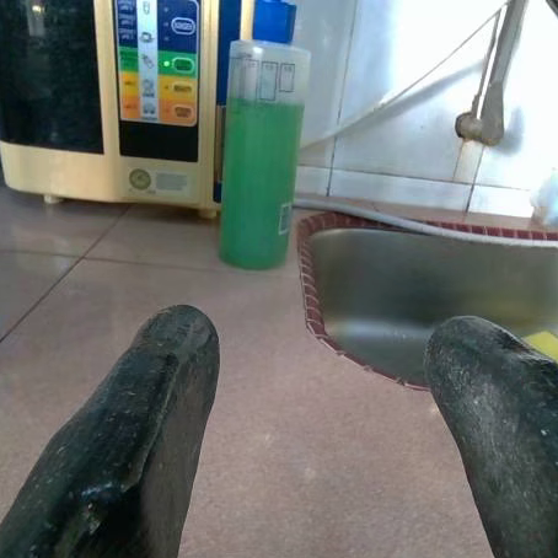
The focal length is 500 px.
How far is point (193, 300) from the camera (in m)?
0.36
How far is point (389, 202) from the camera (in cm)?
65.7
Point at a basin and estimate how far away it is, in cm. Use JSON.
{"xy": [381, 285], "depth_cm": 60.9}
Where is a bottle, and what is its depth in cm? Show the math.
Location: (269, 70)
Edge pixels: (226, 132), (300, 136)
Apparent size = sqrt((300 - 226)**2 + (136 - 132)**2) = 74 px
Real size ~ 5.6 cm
Depth = focal length * real size / apparent size = 500 * 5.6 / 74 = 37.8 cm
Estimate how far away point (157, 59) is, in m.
0.41
